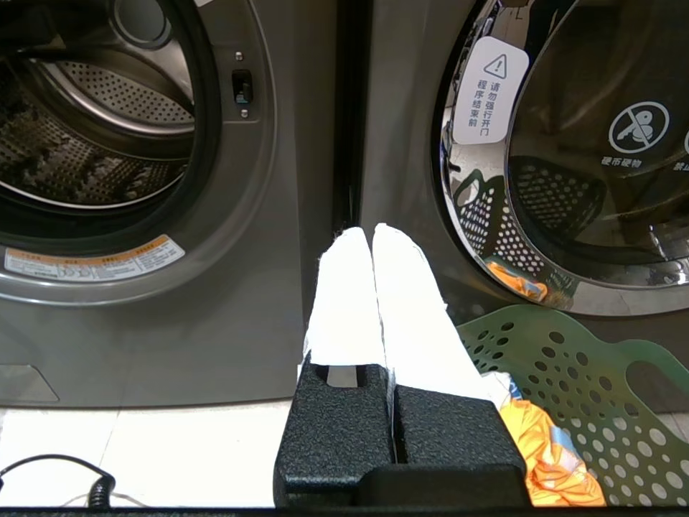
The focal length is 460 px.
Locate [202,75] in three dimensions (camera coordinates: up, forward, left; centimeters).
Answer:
(18.5, 46.4, 14.5)

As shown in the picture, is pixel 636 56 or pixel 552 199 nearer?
pixel 636 56

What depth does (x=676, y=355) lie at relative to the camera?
0.705m

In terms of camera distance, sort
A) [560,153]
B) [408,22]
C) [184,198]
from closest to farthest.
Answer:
[408,22]
[560,153]
[184,198]

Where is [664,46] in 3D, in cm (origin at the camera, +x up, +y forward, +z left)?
(18.5, 40.5, -27.9)

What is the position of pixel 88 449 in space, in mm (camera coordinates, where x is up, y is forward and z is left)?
(-312, 734, 417)

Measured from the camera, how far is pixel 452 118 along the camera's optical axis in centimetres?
43.9

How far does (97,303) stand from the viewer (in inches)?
23.60

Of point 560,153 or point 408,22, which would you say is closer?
point 408,22

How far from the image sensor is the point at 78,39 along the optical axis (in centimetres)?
83.9

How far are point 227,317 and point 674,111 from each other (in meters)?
0.569

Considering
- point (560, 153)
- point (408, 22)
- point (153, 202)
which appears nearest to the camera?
point (408, 22)

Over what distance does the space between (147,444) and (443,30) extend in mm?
736

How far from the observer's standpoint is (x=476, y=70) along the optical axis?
1.340 feet

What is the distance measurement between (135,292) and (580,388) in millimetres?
600

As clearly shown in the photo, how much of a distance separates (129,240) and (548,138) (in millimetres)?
503

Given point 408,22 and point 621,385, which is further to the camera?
point 621,385

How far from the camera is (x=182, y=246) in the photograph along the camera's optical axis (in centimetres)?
59.3

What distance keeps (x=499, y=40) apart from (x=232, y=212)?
1.126 ft

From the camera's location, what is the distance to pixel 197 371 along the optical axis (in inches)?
28.53

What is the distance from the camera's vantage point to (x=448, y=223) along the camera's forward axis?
526 millimetres

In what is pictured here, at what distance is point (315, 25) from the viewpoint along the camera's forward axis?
0.419 m

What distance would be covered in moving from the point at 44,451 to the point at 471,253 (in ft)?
2.404
